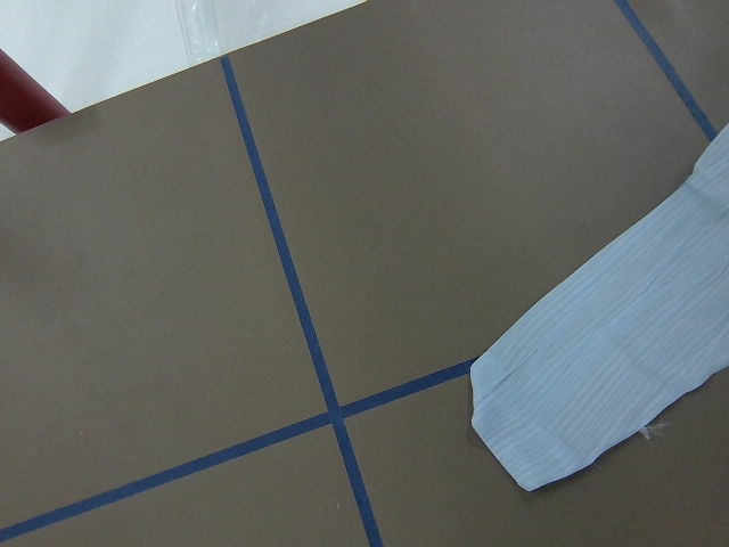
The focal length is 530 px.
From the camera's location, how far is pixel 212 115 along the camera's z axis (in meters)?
0.553

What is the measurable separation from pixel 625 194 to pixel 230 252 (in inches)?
14.27

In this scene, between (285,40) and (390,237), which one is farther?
(285,40)

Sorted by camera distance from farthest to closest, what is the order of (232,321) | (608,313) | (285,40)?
(285,40) → (232,321) → (608,313)

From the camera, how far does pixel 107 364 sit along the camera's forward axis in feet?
1.589

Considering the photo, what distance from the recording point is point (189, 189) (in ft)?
1.736

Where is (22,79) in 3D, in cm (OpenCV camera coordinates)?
(-37.6, -21.7, 57.8)

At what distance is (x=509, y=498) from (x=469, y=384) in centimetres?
9.0

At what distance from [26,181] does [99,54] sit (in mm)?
271

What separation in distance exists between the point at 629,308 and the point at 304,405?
0.281 metres

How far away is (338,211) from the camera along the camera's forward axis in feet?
1.638

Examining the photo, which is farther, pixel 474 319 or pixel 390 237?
pixel 390 237

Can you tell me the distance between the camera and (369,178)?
19.92 inches

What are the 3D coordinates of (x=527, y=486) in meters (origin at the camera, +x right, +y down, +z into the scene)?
(0.125, 0.160, 0.405)

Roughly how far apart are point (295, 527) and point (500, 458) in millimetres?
171

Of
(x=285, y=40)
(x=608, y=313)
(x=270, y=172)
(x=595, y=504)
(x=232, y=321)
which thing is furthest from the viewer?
(x=285, y=40)

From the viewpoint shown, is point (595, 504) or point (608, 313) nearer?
point (595, 504)

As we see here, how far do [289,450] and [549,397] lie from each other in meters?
0.215

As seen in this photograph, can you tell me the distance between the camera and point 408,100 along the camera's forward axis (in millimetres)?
526

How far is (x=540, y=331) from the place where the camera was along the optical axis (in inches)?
17.30

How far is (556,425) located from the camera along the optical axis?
1.360 ft

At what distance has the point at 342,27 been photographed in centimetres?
56.5

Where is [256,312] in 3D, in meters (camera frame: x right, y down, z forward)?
(-0.098, 0.033, 0.480)
